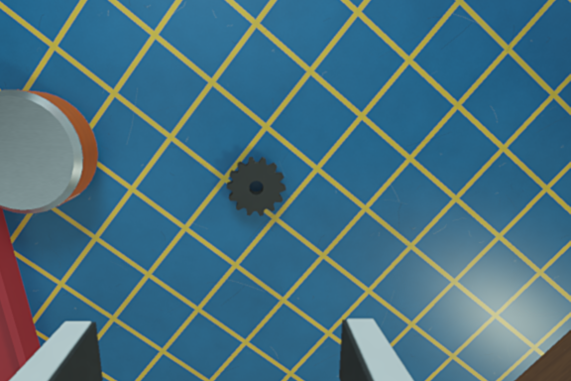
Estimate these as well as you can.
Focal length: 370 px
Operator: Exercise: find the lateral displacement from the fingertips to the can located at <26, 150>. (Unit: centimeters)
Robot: 14.2 cm to the left
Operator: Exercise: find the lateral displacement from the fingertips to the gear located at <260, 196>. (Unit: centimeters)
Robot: 1.6 cm to the right
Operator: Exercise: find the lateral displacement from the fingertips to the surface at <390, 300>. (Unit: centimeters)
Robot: 12.9 cm to the right
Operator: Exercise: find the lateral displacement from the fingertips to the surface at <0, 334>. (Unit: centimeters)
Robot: 20.5 cm to the left
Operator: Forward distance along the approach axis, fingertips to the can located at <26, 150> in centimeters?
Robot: ~15.1 cm
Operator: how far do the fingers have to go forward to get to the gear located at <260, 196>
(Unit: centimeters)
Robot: ~17.6 cm
